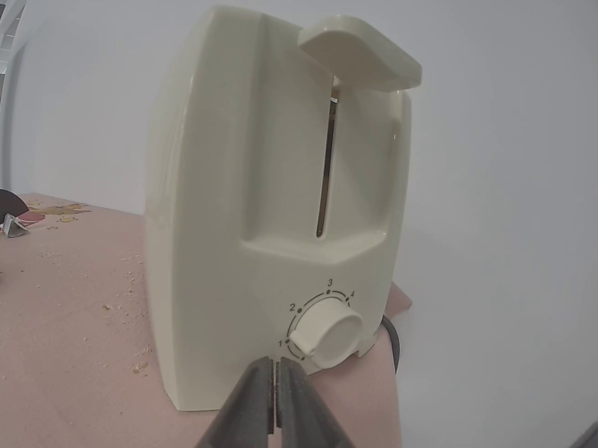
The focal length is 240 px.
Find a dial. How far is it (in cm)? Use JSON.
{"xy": [322, 331], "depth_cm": 8.7}
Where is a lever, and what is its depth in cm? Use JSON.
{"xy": [360, 53], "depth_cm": 5.9}
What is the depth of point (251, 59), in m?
0.064
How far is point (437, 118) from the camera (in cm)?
25.8
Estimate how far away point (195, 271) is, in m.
0.072
